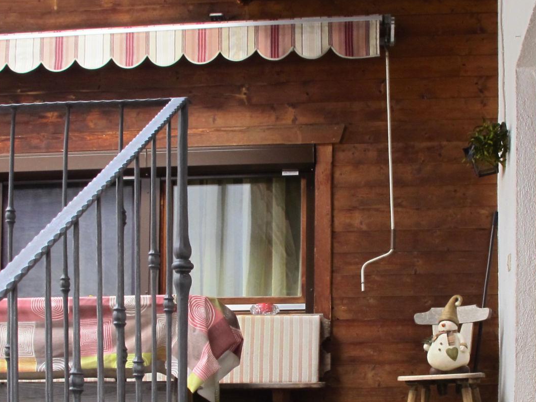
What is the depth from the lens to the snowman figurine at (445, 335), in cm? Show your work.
Opposite edges: (452, 296), (464, 372)
Actual size parallel to the image plane ≈ 33.0 cm
Apparent size = √((464 - 452)² + (372 - 296)²) = 77 px
Focal length ≈ 1050 px
Depth = focal length · actual size / apparent size = 1050 · 33.0 / 77 = 450.0 cm
